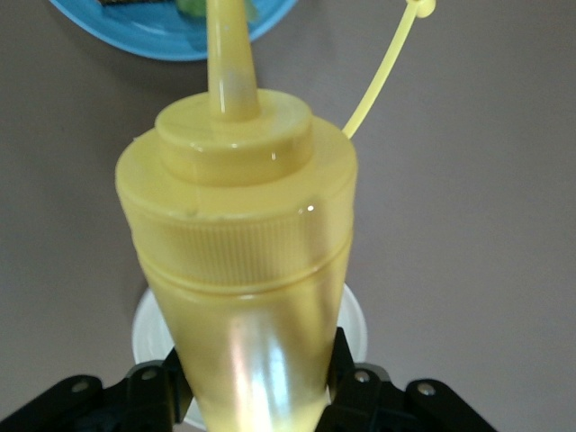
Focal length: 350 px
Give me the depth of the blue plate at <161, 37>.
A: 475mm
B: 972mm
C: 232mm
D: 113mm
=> C
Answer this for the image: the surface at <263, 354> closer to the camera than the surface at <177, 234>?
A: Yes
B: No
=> B
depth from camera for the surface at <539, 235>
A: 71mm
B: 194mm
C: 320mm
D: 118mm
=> C
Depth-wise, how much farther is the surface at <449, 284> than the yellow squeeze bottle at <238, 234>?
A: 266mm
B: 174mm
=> A
